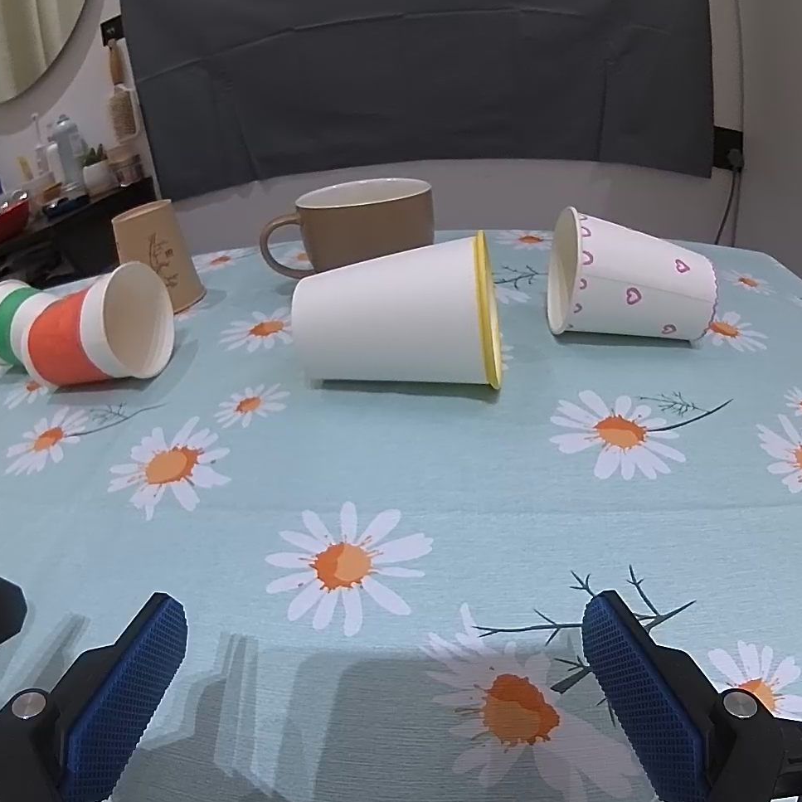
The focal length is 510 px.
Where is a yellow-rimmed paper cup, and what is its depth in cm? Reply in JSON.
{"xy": [418, 314], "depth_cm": 20.5}
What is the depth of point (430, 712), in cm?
12.5
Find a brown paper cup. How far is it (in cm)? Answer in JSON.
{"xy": [146, 231], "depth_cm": 33.0}
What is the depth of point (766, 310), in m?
0.291
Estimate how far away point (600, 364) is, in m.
0.247
